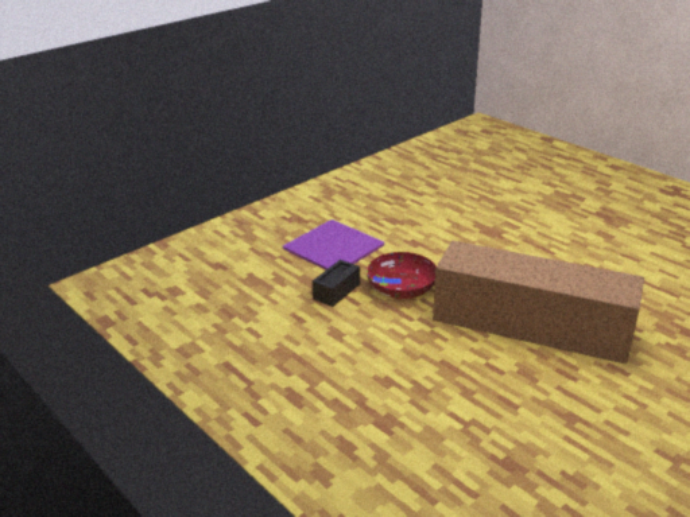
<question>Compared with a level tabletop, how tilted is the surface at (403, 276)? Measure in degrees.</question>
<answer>1</answer>
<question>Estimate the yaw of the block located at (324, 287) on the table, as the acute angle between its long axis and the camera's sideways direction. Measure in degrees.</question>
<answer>55</answer>
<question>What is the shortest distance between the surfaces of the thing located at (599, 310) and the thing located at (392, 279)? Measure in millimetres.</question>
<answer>15</answer>
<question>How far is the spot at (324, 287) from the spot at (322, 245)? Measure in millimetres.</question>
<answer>142</answer>
